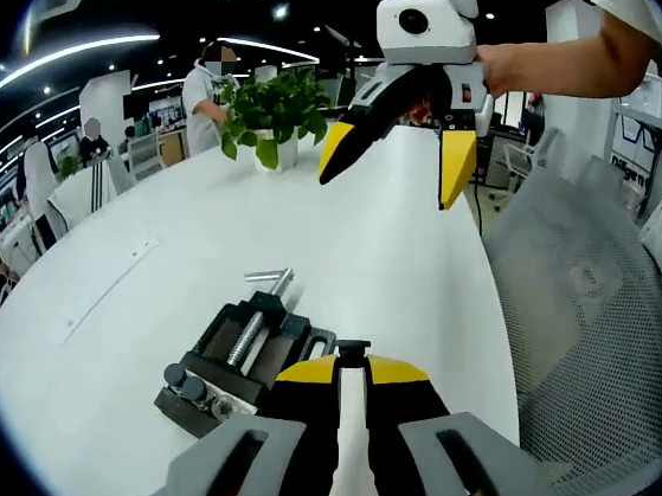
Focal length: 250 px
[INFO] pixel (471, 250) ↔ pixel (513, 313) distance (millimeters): 146
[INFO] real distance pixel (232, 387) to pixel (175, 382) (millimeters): 46
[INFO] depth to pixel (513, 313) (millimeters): 238
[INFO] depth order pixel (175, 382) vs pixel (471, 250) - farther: pixel (471, 250)
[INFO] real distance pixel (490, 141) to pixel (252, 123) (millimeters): 2638
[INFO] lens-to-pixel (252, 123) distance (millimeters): 598
